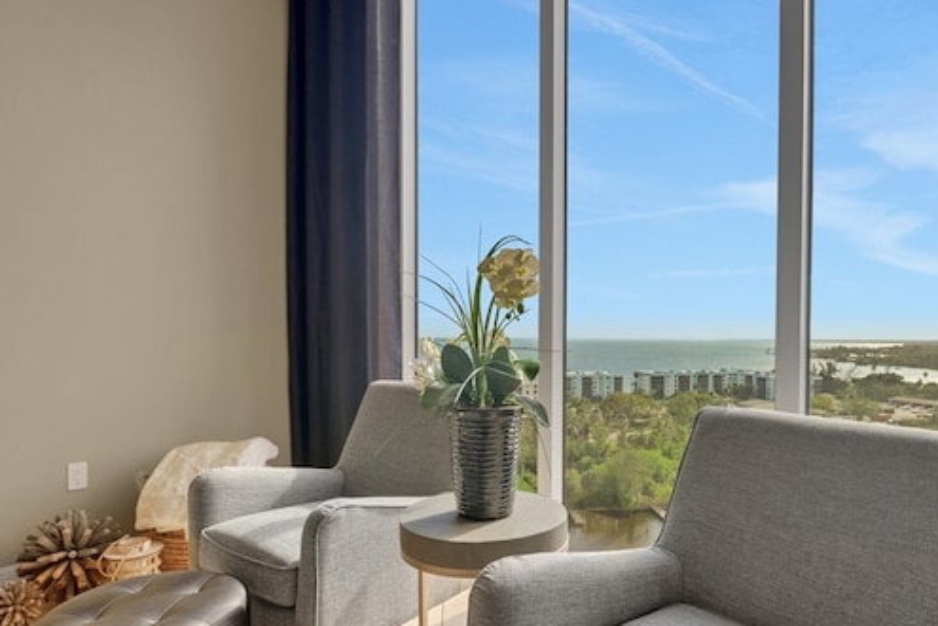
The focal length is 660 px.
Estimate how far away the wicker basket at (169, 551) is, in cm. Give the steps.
Edge pixels: (139, 533), (186, 533)
Actual size ≈ 19.1 cm
Apparent size = 186 - 139 = 47 px
Depth = focal length · actual size / apparent size = 660 · 19.1 / 47 = 268.2 cm
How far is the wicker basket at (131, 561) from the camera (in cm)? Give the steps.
Edge pixels: (99, 562), (162, 551)
Actual size ≈ 24.0 cm
Apparent size = √((162 - 99)² + (562 - 551)²) = 64 px
Depth = focal length · actual size / apparent size = 660 · 24.0 / 64 = 247.5 cm
